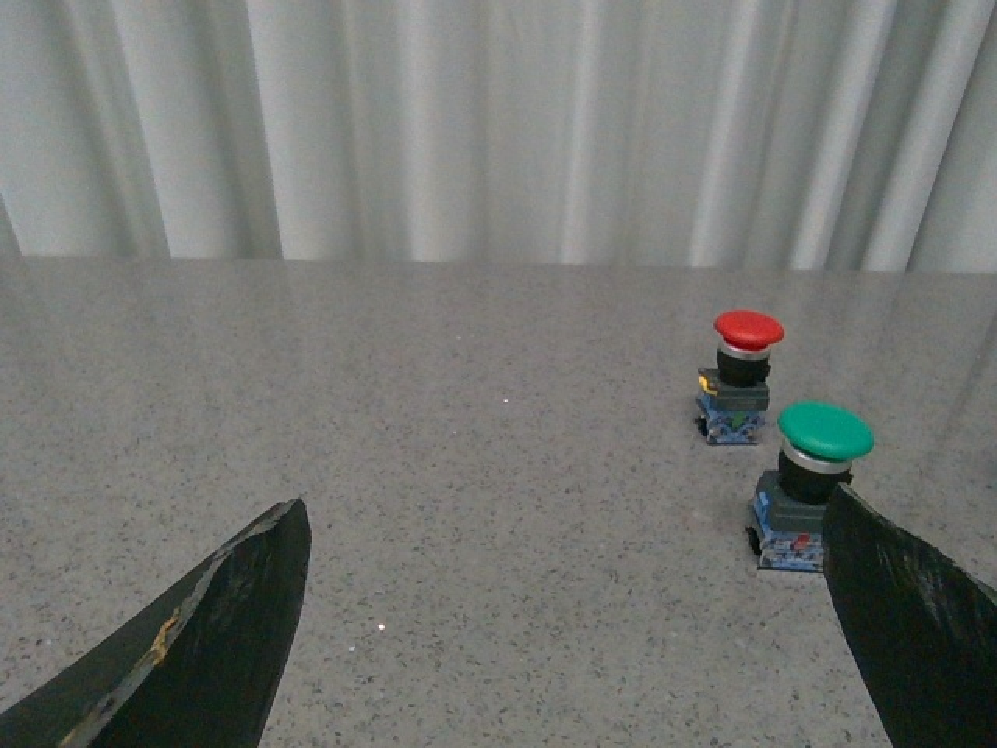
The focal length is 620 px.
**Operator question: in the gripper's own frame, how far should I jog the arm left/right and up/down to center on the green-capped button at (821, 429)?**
right by 129 millimeters; down by 79 millimeters

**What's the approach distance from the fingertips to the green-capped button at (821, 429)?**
approx. 141 millimeters

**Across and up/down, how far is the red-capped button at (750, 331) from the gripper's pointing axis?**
right by 132 millimeters; down by 79 millimeters

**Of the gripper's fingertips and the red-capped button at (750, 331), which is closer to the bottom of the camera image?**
the gripper's fingertips

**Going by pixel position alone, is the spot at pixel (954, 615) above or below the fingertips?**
below

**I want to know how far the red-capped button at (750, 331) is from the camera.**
approx. 346 millimeters

